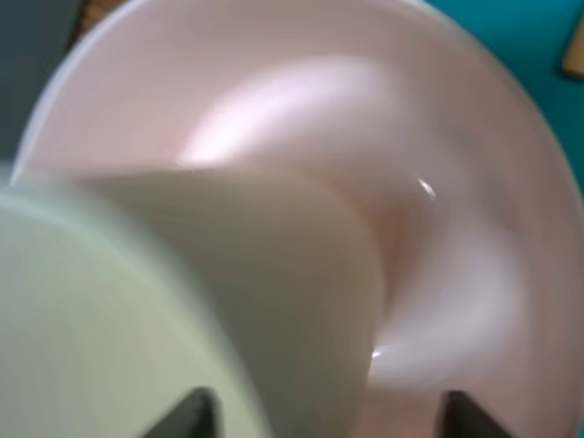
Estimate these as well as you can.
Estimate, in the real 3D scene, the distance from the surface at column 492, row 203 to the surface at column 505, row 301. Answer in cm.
2.4 cm.
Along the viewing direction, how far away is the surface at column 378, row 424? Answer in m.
0.157 m.
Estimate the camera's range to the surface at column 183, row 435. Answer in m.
0.079 m.
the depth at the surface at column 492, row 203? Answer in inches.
5.4 in.
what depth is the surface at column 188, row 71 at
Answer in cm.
13.4 cm.
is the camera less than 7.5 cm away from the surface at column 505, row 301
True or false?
False.
